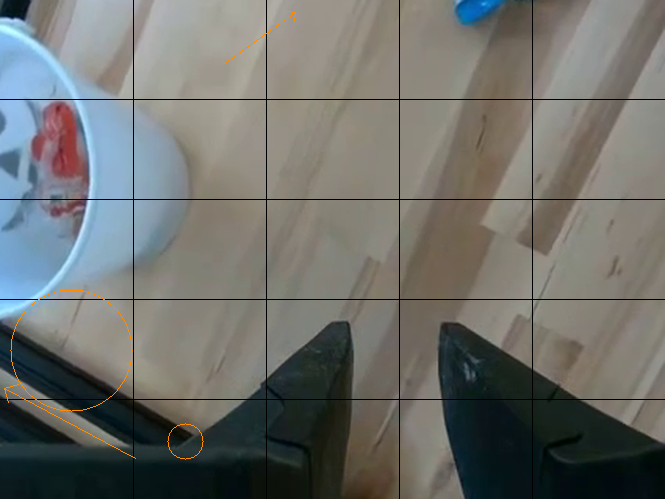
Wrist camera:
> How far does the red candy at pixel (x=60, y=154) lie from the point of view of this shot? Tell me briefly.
About 311 millimetres.
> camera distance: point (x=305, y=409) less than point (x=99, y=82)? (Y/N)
Y
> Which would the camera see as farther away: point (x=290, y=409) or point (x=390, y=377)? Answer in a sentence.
Point (x=390, y=377) is more distant.
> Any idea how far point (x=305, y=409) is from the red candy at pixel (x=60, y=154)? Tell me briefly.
Looks like 302 millimetres.
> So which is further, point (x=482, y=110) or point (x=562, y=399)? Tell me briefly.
Looks like point (x=482, y=110).
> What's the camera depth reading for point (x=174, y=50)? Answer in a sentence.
That's 358 millimetres.
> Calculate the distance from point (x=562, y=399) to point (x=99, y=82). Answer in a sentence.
It's about 390 millimetres.
